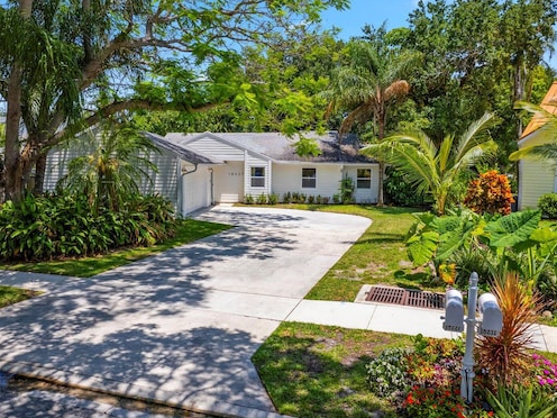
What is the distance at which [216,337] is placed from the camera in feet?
19.6

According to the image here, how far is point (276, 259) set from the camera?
11.2 metres

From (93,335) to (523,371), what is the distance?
5.08 meters

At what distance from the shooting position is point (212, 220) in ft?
59.1

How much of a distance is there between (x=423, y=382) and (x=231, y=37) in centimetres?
985

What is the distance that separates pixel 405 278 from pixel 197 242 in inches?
255

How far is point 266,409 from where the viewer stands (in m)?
4.25

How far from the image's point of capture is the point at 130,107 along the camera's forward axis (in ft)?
38.4

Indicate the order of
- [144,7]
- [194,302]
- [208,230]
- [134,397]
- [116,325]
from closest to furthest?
[134,397] → [116,325] → [194,302] → [144,7] → [208,230]

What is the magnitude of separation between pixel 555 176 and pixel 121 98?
16.5 meters

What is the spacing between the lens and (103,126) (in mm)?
12315

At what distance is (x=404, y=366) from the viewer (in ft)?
15.8

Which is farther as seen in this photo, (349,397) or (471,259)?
(471,259)

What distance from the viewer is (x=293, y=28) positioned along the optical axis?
1228cm

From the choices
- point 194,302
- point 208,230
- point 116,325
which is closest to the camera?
point 116,325

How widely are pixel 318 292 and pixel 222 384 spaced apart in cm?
382

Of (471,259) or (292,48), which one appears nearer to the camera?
(471,259)

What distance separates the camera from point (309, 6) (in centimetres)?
1150

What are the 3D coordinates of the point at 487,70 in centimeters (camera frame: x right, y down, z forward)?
(1032, -688, 2247)

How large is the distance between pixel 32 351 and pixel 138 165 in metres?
12.4

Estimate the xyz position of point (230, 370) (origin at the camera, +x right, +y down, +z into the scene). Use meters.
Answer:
(-0.55, 1.82, 5.02)

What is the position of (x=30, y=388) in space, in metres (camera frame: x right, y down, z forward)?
(-2.64, 1.91, 4.57)

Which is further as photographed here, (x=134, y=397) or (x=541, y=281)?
(x=541, y=281)
